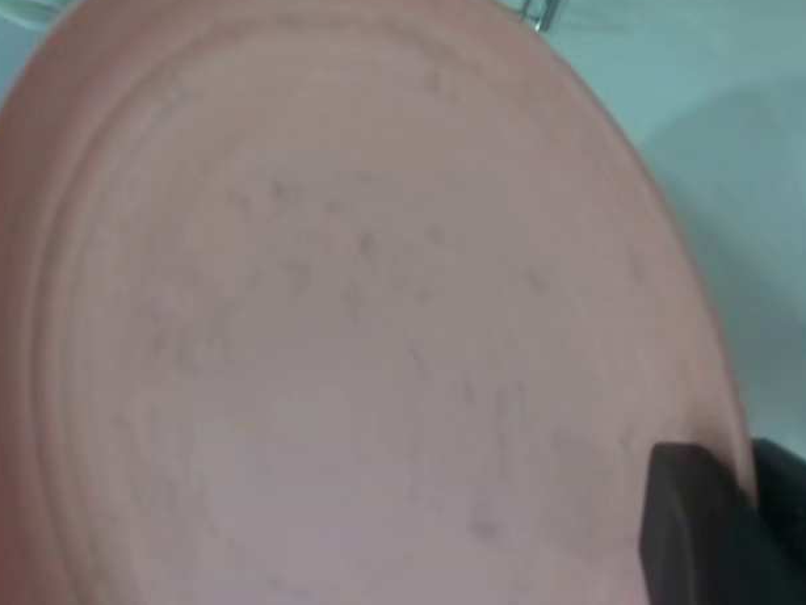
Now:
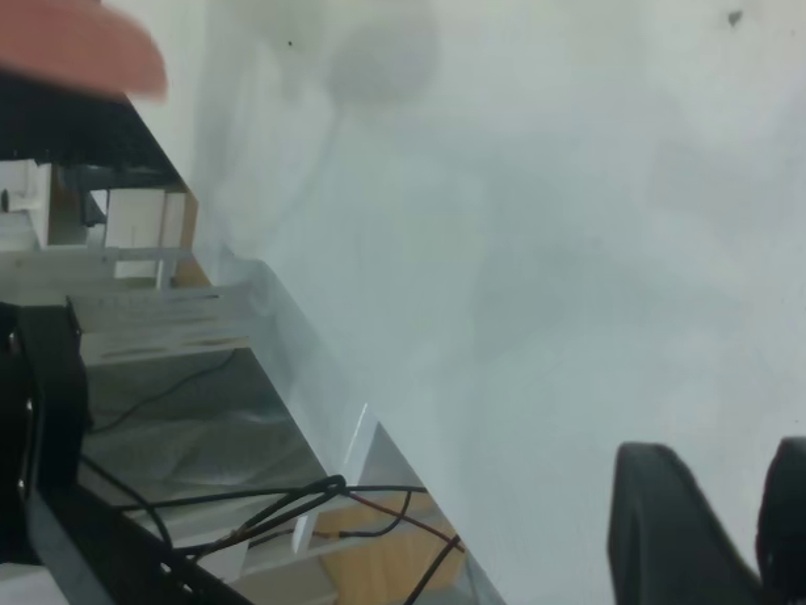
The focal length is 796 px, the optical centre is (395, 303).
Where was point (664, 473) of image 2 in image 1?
on the gripper
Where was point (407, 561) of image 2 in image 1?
out of view
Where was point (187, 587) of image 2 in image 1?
out of view
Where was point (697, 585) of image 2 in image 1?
on the gripper
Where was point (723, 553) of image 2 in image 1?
on the gripper
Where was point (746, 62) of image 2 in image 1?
out of view
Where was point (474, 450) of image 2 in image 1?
out of view
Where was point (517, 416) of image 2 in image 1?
out of view
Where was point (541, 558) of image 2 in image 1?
out of view
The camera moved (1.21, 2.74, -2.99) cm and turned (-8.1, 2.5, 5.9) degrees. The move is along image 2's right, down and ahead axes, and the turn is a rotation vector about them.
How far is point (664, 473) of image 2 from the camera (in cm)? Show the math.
Same point in image 1: it moves with the camera, so can't triangulate
Estimated depth ≈ 11.1 cm
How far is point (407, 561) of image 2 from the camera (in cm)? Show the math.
Same point in image 1: out of view, so can't triangulate
Estimated depth ≈ 228.1 cm
